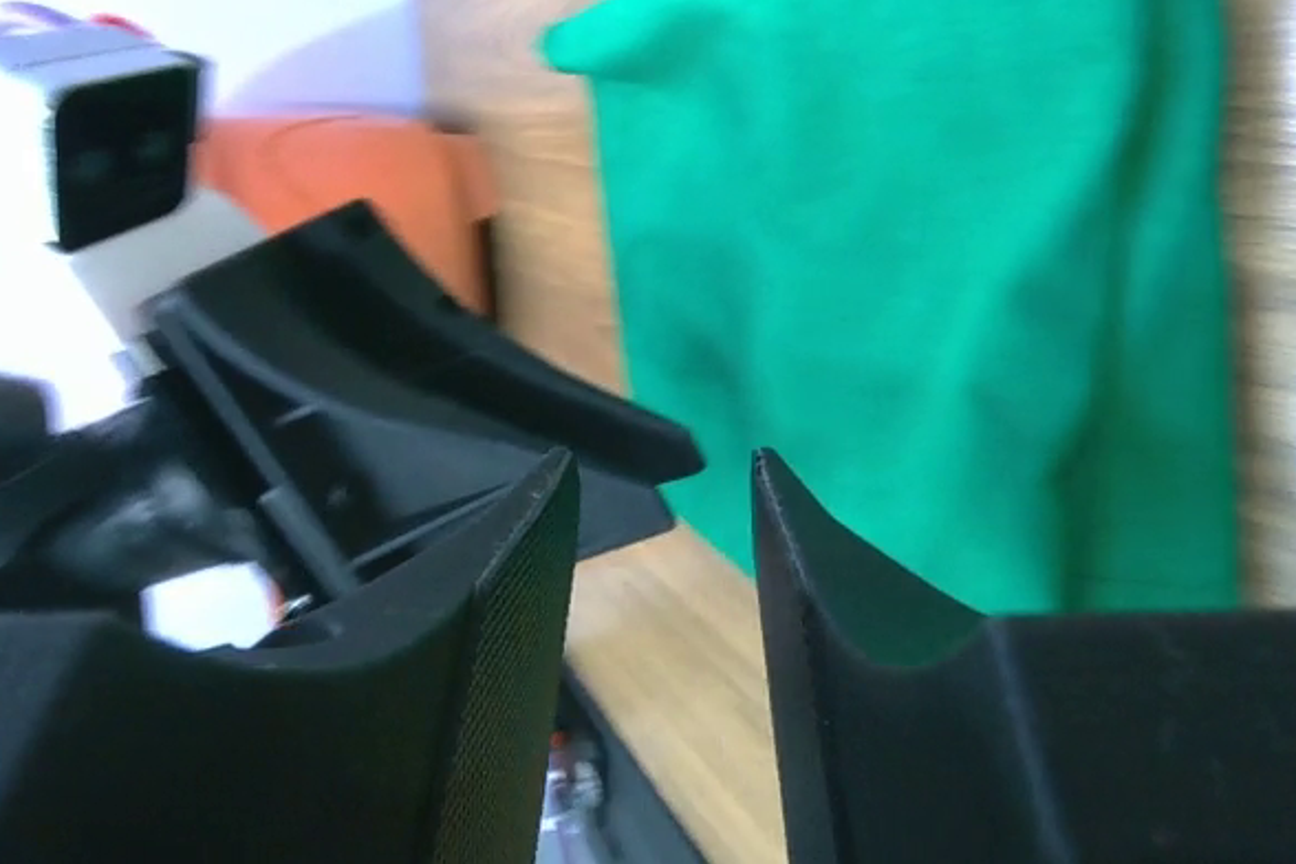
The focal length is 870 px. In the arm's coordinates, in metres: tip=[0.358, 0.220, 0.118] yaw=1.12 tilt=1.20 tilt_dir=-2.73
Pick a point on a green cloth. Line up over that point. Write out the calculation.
Green cloth: pixel (906, 115)
Spot straight below the gripper: (1066, 390)
Error right in the image ≈ -0.039 m
Error up in the image ≈ 0.061 m
Image right, in the arm's axes = (cos(yaw), sin(yaw)) = (cos(1.12), sin(1.12)) = (0.436, 0.900)
Image up, in the arm's axes = (-sin(yaw), cos(yaw)) = (-0.900, 0.436)
Move = error right × image right + error up × image up = -0.039 × (0.436, 0.900) + 0.061 × (-0.900, 0.436) = (-0.072, -0.009) m
New position = tip + move = (0.358, 0.220) + (-0.072, -0.009) = (0.286, 0.211) m
Distance to move = √((-0.072)² + (-0.009)²) = 0.073 m
Lined up before the move (within 0.02 m)? 0.073 ≥ 0.02, so no
